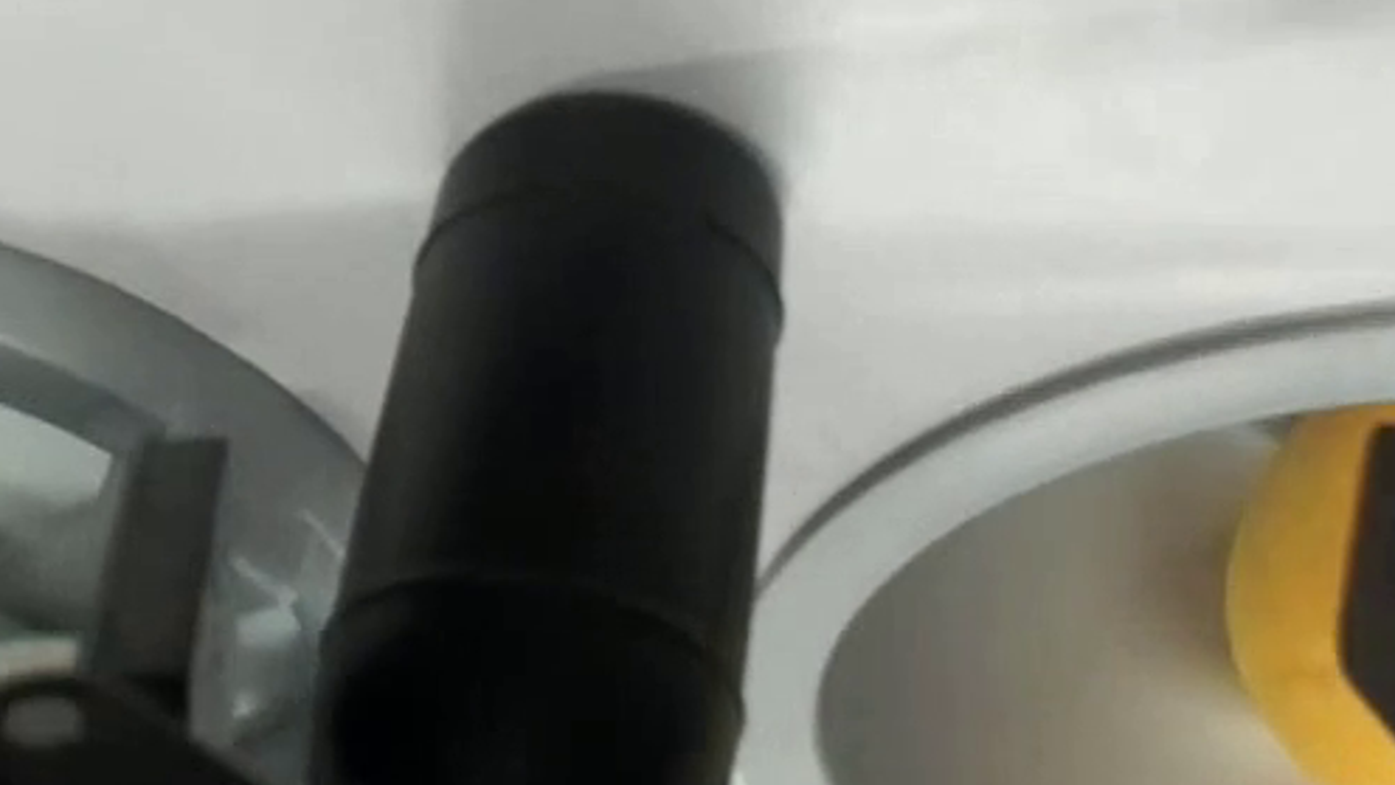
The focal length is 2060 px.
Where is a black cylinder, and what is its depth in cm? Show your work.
Pixel: (555, 535)
Edges: (368, 468), (755, 559)
Apparent size = √((755 - 368)² + (559 - 468)²) = 398 px
True size ≈ 3.2 cm
Depth = focal length × true size / apparent size = 2060 × 3.2 / 398 = 16.6 cm
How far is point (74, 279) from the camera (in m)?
0.226
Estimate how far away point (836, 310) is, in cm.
20.6
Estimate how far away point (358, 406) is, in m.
0.234
